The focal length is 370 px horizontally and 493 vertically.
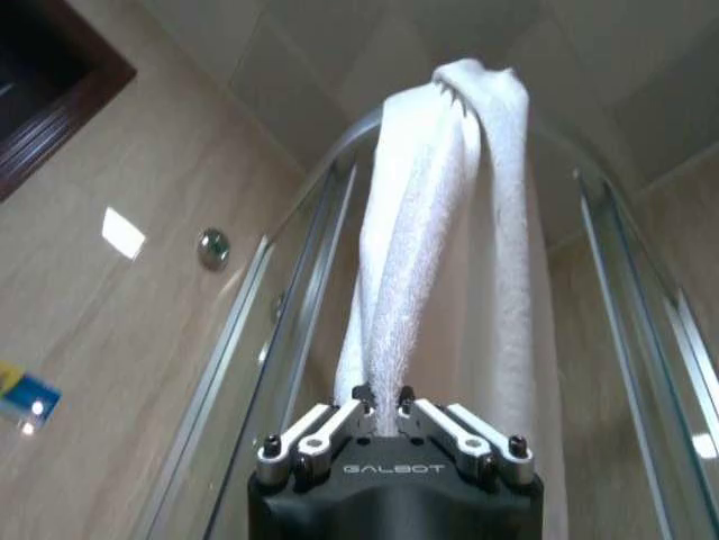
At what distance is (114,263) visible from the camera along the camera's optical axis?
878 mm

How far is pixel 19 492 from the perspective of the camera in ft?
2.132

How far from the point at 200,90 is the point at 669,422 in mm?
1391

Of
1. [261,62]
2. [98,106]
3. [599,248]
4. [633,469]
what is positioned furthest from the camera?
[261,62]

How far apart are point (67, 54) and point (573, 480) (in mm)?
1624

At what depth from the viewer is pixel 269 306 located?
1.089 metres

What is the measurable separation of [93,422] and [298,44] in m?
0.960

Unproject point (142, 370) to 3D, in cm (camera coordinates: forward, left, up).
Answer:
(83.9, 51.1, -16.1)

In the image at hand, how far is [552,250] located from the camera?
1.377m

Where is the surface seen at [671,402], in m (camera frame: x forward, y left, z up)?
(0.553, -0.472, -0.143)

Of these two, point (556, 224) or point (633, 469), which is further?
point (556, 224)

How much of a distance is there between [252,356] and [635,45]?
1.220 metres

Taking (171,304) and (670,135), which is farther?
(670,135)

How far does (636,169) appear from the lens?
116.5 cm

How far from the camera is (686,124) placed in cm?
106.2

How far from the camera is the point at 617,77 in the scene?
1038 millimetres

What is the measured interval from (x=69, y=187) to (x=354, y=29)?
830mm

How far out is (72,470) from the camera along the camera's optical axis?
703 mm

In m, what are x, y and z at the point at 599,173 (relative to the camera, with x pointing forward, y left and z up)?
(0.820, -0.536, 0.176)

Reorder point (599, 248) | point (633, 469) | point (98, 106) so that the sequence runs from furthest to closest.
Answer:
1. point (98, 106)
2. point (633, 469)
3. point (599, 248)

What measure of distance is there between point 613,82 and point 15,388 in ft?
5.068

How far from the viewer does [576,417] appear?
104.0 centimetres

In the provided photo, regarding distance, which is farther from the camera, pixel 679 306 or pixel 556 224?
pixel 556 224
